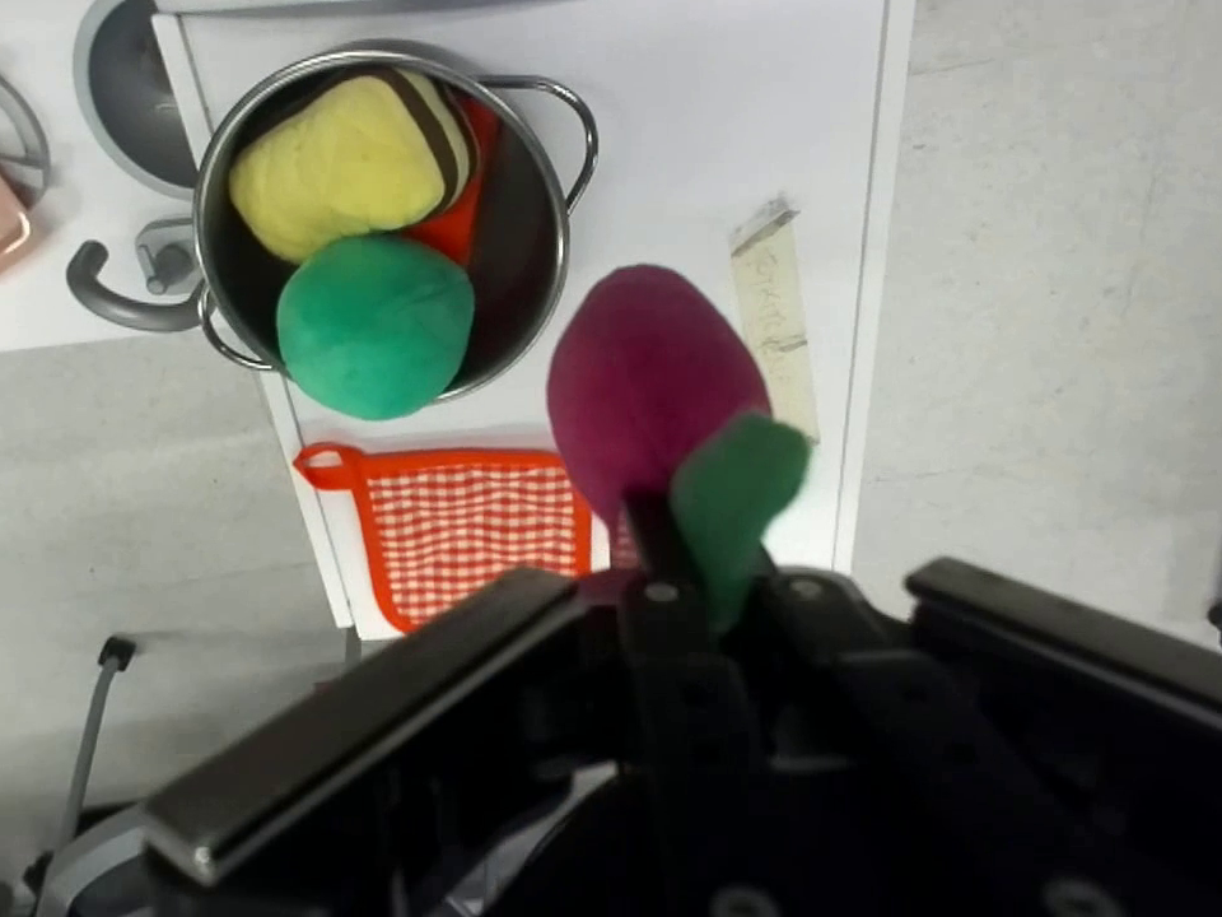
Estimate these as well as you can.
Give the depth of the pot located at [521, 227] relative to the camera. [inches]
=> Approx. 12.4 inches.
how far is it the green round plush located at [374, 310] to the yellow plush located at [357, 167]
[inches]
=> Approx. 1.7 inches.
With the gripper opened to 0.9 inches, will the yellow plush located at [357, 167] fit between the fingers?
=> No.
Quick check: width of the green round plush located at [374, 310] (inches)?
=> Approx. 2.4 inches.
